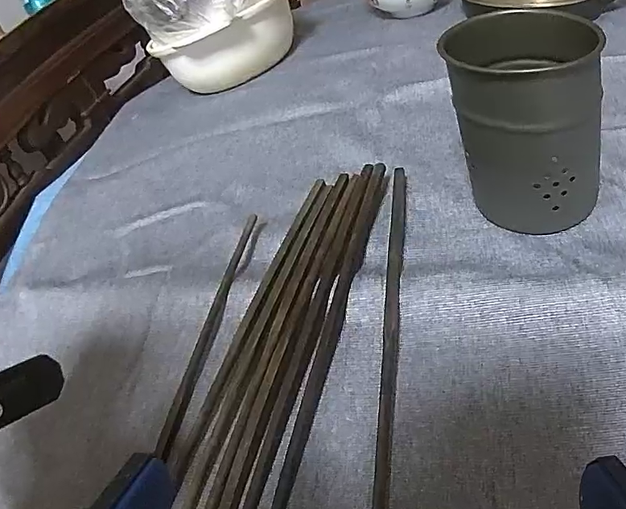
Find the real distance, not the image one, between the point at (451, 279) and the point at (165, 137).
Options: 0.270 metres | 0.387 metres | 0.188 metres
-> 0.387 metres
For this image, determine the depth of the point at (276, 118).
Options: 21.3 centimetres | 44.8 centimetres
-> 44.8 centimetres
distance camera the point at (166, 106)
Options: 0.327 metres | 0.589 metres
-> 0.589 metres
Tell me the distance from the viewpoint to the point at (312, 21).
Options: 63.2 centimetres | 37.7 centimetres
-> 63.2 centimetres
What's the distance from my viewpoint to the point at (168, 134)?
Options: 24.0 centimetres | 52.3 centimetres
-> 52.3 centimetres
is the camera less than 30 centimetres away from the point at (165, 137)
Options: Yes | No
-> No
